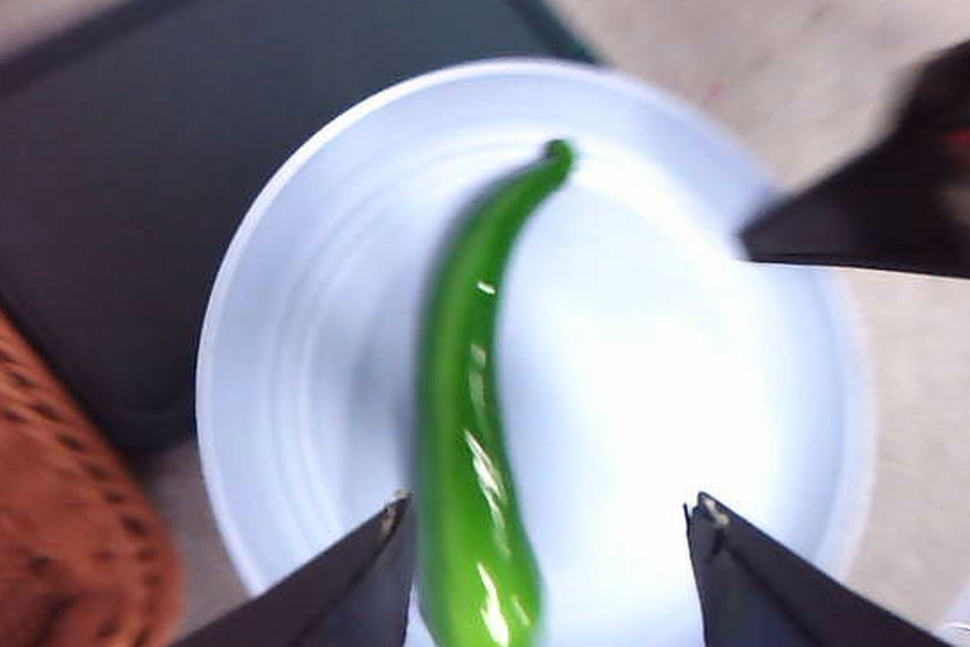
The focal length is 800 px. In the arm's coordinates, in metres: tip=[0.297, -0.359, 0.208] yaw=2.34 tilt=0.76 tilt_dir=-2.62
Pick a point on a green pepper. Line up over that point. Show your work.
Green pepper: pixel (480, 583)
Where the gripper would land: (444, 611)
Offset right in the image: about 0.006 m
Offset up in the image: about 0.004 m
Image right, in the arm's axes = (cos(yaw), sin(yaw)) = (cos(2.34), sin(2.34)) = (-0.696, 0.718)
Image up, in the arm's axes = (-sin(yaw), cos(yaw)) = (-0.718, -0.696)
Move = offset right * image right + offset up * image up = 0.006 * (-0.696, 0.718) + 0.004 * (-0.718, -0.696) = (-0.007, 0.002) m
Target = tip + move = (0.297, -0.359) + (-0.007, 0.002) = (0.290, -0.357) m
Distance to move = sqrt((-0.007)^2 + 0.002^2) = 0.007 m
Already lined up (within 0.02 m)? 0.007 < 0.02, so yes
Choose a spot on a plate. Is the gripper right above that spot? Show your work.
Plate: pixel (709, 402)
Where the gripper would land: (444, 611)
Offset right in the image: about 0.098 m
Offset up in the image: about 0.078 m
Image right, in the arm's axes = (cos(yaw), sin(yaw)) = (cos(2.34), sin(2.34)) = (-0.696, 0.718)
Image up, in the arm's axes = (-sin(yaw), cos(yaw)) = (-0.718, -0.696)
Move = offset right * image right + offset up * image up = 0.098 * (-0.696, 0.718) + 0.078 * (-0.718, -0.696) = (-0.124, 0.016) m
Target = tip + move = (0.297, -0.359) + (-0.124, 0.016) = (0.173, -0.343) m
Distance to move = sqrt((-0.124)^2 + 0.016^2) = 0.125 m
Lined up (within 0.02 m)? 0.125 >= 0.02, so no
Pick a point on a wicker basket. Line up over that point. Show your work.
Wicker basket: pixel (77, 580)
Where the gripper would land: (444, 611)
Offset right in the image: about -0.114 m
Offset up in the image: about 0.005 m
Image right, in the arm's axes = (cos(yaw), sin(yaw)) = (cos(2.34), sin(2.34)) = (-0.696, 0.718)
Image up, in the arm's axes = (-sin(yaw), cos(yaw)) = (-0.718, -0.696)
Move = offset right * image right + offset up * image up = -0.114 * (-0.696, 0.718) + 0.005 * (-0.718, -0.696) = (0.076, -0.085) m
Target = tip + move = (0.297, -0.359) + (0.076, -0.085) = (0.373, -0.444) m
Distance to move = sqrt(0.076^2 + (-0.085)^2) = 0.114 m
Already lined up (within 0.02 m)? 0.114 >= 0.02, so no
